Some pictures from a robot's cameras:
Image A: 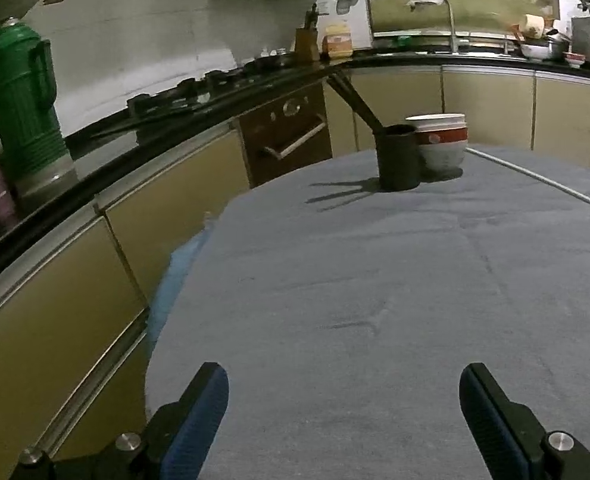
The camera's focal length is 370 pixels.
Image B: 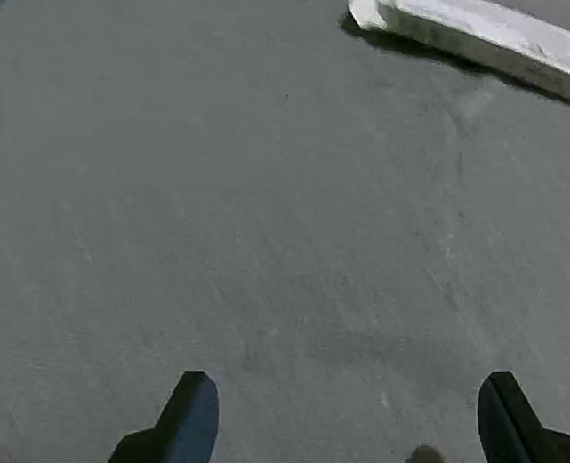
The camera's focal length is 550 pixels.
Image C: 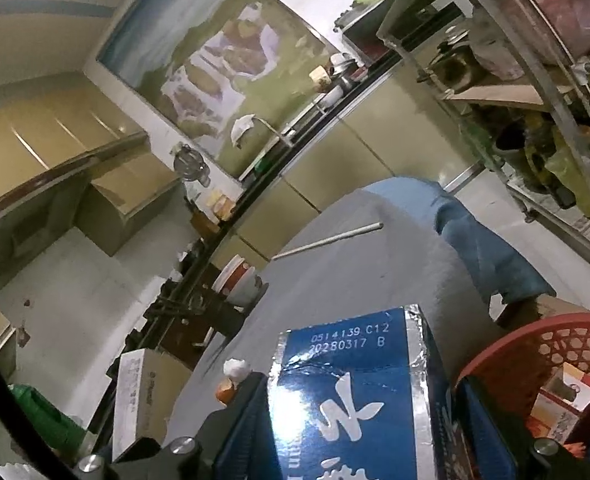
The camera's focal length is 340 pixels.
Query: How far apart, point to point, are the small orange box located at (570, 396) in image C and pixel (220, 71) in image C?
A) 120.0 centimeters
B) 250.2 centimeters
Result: B
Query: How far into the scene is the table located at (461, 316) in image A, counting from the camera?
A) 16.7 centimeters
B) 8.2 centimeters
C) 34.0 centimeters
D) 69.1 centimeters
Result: C
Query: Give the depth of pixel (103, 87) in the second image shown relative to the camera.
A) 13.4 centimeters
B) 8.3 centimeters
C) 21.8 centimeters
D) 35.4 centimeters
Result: C
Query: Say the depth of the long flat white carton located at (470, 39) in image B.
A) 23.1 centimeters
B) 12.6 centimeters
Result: A
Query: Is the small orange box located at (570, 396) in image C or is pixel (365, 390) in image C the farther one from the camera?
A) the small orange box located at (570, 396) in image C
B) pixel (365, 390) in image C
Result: A
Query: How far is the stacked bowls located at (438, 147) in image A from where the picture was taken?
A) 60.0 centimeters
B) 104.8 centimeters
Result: A
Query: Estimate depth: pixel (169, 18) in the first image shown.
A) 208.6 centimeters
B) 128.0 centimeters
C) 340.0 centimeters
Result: B
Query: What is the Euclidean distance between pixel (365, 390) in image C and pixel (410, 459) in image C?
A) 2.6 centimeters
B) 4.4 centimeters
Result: A
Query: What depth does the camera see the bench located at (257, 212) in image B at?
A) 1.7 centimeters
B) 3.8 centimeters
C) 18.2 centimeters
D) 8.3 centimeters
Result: C
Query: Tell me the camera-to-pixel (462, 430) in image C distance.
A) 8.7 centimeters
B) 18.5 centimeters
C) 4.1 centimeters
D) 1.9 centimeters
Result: A
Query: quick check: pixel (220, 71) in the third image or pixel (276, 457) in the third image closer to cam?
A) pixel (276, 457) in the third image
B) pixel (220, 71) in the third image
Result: A
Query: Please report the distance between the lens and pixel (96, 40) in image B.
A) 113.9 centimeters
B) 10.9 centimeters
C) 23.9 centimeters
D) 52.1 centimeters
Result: C
